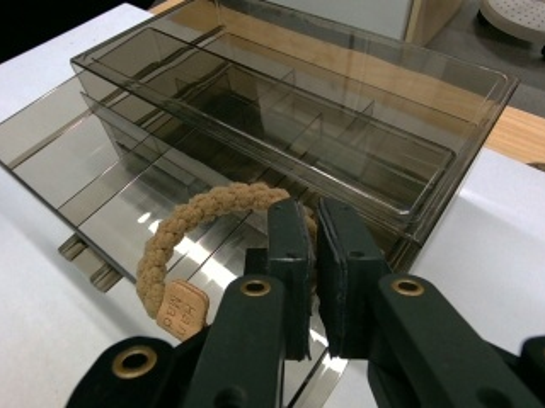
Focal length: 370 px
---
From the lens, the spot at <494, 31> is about 1646mm away.
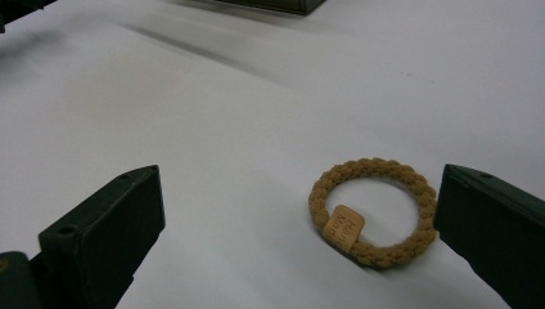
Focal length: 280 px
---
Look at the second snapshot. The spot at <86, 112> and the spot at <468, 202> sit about 285mm from each other.
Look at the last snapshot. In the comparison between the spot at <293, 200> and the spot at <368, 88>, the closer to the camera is the spot at <293, 200>.
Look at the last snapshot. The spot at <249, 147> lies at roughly 180mm from the camera.
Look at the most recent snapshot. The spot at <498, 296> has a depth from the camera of 105mm.
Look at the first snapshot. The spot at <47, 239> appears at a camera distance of 279mm.
